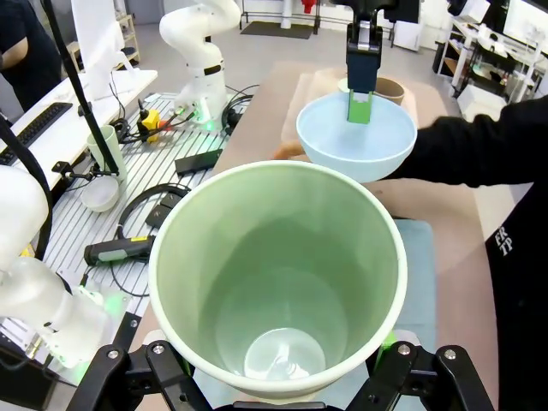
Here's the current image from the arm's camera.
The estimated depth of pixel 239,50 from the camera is 3.14 m.
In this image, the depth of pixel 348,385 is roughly 0.38 m.
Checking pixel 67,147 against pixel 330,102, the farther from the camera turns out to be pixel 67,147.
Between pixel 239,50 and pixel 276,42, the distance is 0.49 m.
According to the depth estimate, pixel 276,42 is 3.31 m from the camera.
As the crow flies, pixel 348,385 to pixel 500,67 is 3.25 m.
